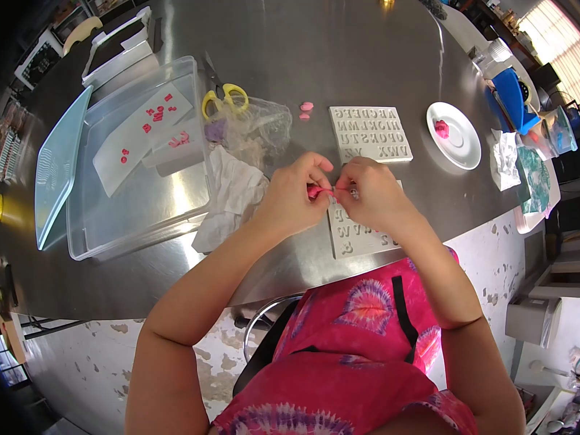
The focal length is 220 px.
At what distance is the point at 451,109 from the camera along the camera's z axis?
0.336 metres

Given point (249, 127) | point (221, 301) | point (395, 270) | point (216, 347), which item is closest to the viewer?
point (221, 301)

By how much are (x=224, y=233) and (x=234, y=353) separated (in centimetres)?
101.7

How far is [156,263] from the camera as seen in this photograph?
0.284 metres

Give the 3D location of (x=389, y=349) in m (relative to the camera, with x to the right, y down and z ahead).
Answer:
(0.160, 0.220, 0.294)

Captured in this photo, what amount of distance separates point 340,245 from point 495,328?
6.569 feet

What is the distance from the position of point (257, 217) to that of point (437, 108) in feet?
1.328

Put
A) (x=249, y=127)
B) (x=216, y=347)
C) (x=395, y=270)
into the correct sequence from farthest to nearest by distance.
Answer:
(x=216, y=347), (x=395, y=270), (x=249, y=127)

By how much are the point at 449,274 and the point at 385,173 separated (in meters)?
0.153

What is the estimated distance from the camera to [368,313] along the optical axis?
38.0cm

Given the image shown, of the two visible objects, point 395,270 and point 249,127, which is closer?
point 249,127

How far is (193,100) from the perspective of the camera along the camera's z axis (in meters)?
0.323

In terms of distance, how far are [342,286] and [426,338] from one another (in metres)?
0.229

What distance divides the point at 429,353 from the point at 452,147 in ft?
1.412

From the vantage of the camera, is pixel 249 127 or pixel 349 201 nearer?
pixel 349 201

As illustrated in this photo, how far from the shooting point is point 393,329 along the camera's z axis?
38.4 centimetres

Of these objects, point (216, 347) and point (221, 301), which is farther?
point (216, 347)

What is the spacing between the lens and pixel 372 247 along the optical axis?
0.971 feet

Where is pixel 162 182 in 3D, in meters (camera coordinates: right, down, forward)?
(-0.197, -0.054, 0.301)

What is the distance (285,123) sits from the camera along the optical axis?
320 millimetres

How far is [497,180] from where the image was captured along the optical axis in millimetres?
337

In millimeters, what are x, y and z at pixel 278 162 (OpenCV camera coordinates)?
(-18, -80, 321)

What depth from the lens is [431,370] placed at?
12.95 inches
